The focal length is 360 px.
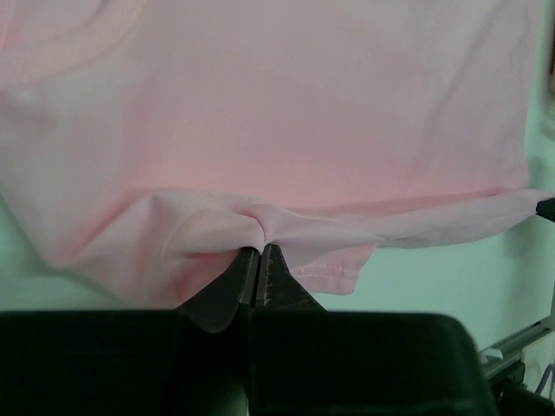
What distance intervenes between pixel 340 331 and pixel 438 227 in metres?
0.345

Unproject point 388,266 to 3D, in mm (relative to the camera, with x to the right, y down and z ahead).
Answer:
(99, 52, 318)

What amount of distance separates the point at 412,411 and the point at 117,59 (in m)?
0.181

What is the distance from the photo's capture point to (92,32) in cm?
15.6

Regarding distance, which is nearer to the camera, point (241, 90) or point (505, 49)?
point (241, 90)

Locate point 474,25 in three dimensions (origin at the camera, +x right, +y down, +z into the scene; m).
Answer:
(0.202, -0.187, 0.365)

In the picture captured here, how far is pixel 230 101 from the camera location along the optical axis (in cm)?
20.2

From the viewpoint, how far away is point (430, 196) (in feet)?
1.143

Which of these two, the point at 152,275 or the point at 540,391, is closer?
the point at 152,275

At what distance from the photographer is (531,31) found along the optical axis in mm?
456

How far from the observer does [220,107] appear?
0.199m

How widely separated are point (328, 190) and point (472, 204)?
21.0 centimetres

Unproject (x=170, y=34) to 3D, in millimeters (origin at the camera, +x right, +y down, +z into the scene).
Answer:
(-54, -87, 177)

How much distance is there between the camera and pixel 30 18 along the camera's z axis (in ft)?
0.466

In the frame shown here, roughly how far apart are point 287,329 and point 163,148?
0.166 meters

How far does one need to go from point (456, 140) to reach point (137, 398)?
0.401m

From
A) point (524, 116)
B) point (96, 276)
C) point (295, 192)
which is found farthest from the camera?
point (524, 116)

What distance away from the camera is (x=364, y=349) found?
3.2 centimetres

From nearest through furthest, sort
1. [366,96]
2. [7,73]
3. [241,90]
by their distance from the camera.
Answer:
[7,73], [241,90], [366,96]

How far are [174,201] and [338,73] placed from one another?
150mm

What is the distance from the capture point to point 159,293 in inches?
7.06

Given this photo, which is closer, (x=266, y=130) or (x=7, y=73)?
(x=7, y=73)

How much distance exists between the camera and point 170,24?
6.96 inches
